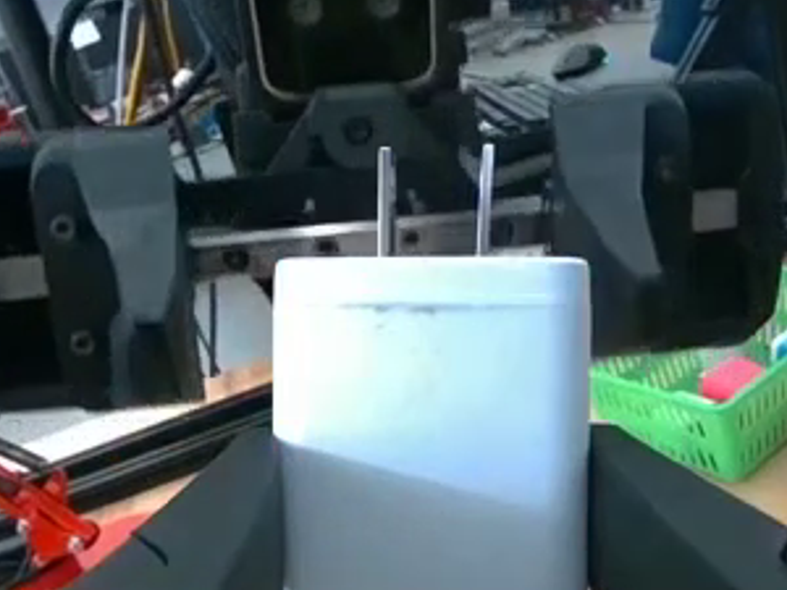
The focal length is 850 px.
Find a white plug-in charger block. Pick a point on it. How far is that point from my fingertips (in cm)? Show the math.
Where the fingertips would meet: pixel (443, 460), depth ≈ 11.0 cm
White plug-in charger block: pixel (428, 344), depth ≈ 9.6 cm
Ahead = object depth − fingertip depth = 9.6 − 11.0 = -1.4 cm
Right of the fingertips ≈ -0.3 cm
Down from the fingertips ≈ -1.5 cm
Total distance = √(ahead² + right² + down²) = √((-1.4)² + (-0.3)² + (-1.5)²) = 2.1 cm
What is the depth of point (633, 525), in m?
0.088
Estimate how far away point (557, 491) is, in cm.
9.4
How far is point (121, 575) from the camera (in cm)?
6.7
